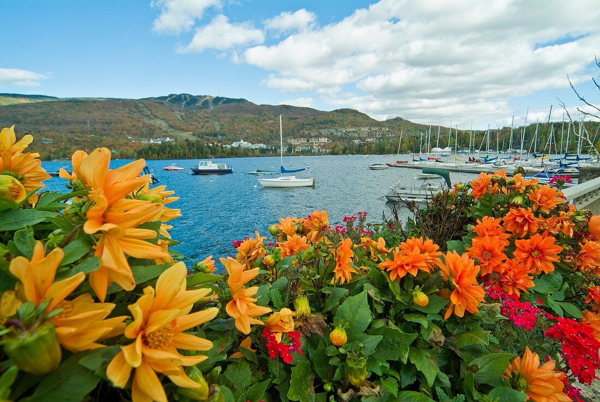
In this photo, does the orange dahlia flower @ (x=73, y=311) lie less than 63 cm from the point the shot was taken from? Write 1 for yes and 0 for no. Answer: 1
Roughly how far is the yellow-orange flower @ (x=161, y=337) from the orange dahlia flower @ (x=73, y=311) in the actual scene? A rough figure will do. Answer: Around 8 cm.
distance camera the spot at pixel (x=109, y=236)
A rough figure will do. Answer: Around 27 cm.
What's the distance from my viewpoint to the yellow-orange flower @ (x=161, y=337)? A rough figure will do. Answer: Around 27 cm.
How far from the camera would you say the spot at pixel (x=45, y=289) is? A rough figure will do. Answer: Around 27 cm.
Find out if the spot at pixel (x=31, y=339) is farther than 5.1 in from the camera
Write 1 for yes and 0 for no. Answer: 1
